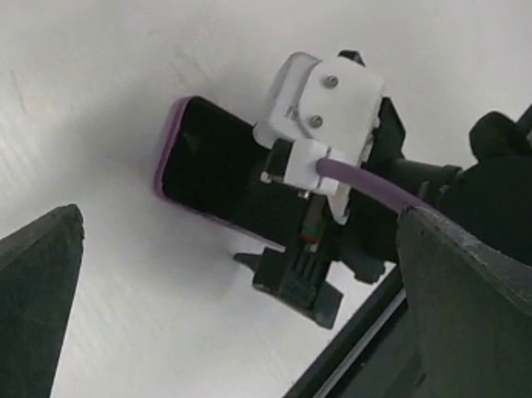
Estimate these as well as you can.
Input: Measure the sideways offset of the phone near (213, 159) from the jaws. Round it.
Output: From here, 2cm to the left.
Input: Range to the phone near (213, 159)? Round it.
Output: Its depth is about 40cm.
